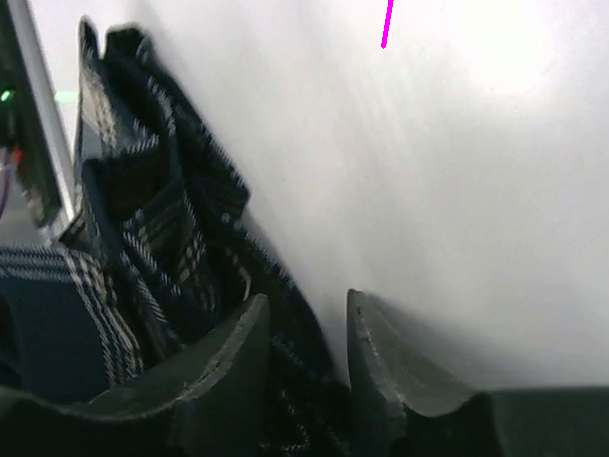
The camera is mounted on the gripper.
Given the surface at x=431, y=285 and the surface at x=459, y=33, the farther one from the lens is the surface at x=431, y=285.
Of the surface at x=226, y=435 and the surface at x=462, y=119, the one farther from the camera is the surface at x=462, y=119.
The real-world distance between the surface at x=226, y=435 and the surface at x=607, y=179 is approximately 86 millimetres.
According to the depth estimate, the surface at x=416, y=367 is 85 millimetres from the camera.
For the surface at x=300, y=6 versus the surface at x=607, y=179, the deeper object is the surface at x=300, y=6.
